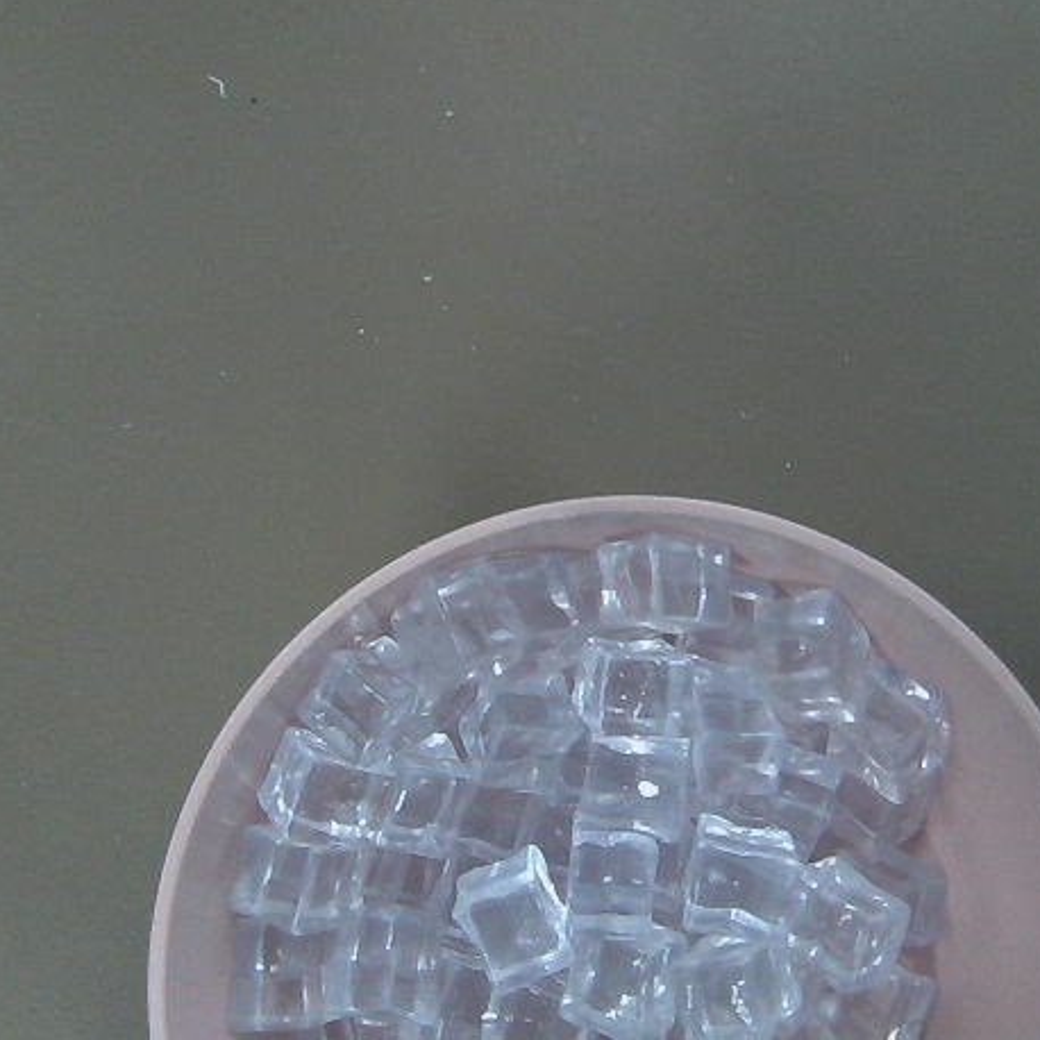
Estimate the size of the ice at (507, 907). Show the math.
True size ≈ 2.9 cm
Edge pixels: (489, 865), (537, 978)
Size in the image = √((537 − 489)² + (978 − 865)²) = 123 px
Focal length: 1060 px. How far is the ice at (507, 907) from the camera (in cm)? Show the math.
Distance from the camera = focal length × true size / size in the image = 1060 × 2.9 / 123 = 25.0 cm
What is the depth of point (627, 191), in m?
0.316
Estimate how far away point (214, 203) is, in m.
0.315
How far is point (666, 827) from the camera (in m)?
0.250
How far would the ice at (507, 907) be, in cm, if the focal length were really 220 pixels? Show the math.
Distance from the camera = focal length × true size / size in the image = 220 × 2.9 / 123 = 5.2 cm
